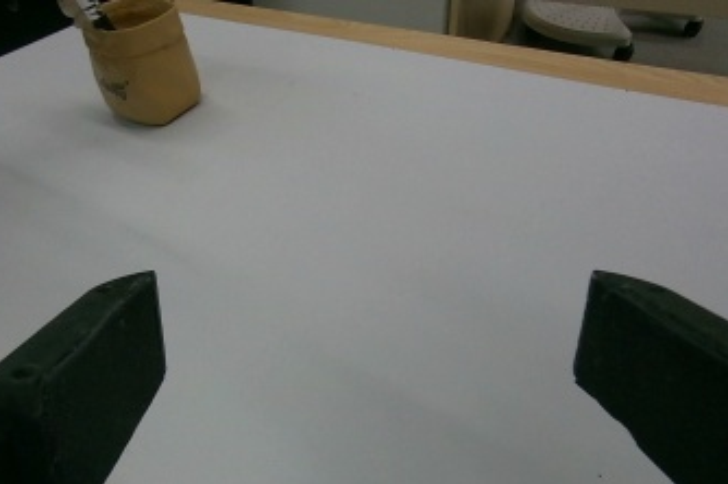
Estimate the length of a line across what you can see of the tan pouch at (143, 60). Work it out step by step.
Actual span ≈ 7.7 cm
Endpoints: (94, 76), (188, 46)
Apparent span = √((188 − 94)² + (76 − 46)²) = 99 px
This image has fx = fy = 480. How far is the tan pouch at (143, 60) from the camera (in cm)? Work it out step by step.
Depth = focal length × actual span ÷ apparent span = 480 × 7.7 ÷ 99 = 37.3 cm
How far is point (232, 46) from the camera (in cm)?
48.9
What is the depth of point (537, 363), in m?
0.208
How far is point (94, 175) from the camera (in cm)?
34.6
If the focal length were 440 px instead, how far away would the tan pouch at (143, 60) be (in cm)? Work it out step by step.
Depth = focal length × actual span ÷ apparent span = 440 × 7.7 ÷ 99 = 34.2 cm
